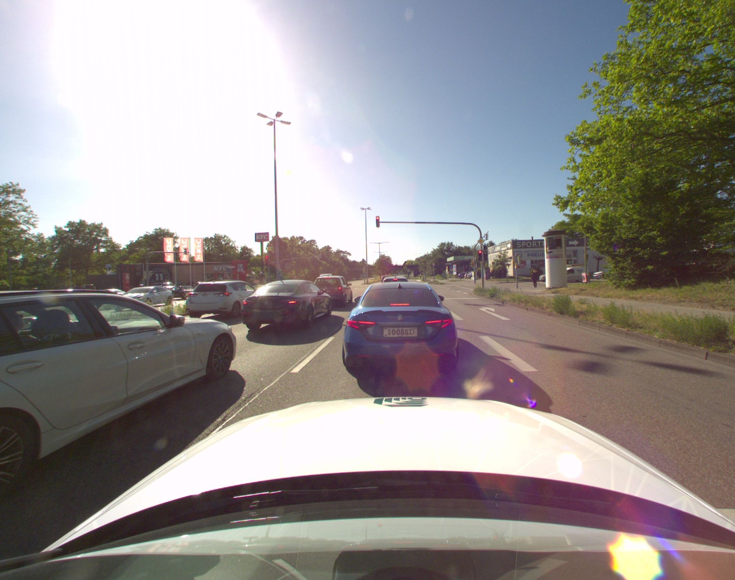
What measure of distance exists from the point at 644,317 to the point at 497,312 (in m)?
5.15

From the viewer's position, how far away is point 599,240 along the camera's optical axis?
14844 mm

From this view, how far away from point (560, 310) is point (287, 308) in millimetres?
9065

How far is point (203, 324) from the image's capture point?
4917 millimetres

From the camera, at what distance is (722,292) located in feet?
32.2

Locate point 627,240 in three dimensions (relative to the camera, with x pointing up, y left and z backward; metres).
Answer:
(2.22, -11.84, -13.58)

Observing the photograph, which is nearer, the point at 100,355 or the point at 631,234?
the point at 100,355

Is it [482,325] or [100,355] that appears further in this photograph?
[482,325]

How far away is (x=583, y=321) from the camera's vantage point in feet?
30.0

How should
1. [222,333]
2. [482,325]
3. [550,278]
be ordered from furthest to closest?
[550,278], [482,325], [222,333]

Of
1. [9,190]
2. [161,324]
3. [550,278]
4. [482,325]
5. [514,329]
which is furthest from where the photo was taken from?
[9,190]

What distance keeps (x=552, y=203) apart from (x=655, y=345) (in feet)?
69.4

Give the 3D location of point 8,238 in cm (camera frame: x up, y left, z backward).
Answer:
(350, 2391, -2396)

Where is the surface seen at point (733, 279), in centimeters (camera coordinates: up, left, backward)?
(33, -1252, -994)

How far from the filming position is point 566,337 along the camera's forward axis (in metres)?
7.43

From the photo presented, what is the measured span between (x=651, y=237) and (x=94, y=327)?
1717 centimetres

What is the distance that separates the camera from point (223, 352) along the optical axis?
5413 millimetres

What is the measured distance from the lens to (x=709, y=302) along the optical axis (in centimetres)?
942

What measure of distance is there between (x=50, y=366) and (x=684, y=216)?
1833 centimetres

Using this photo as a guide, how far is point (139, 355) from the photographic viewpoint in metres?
3.65

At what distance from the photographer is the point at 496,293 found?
18988mm

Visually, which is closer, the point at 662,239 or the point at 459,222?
the point at 662,239

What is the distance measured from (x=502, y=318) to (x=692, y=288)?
7.62 metres
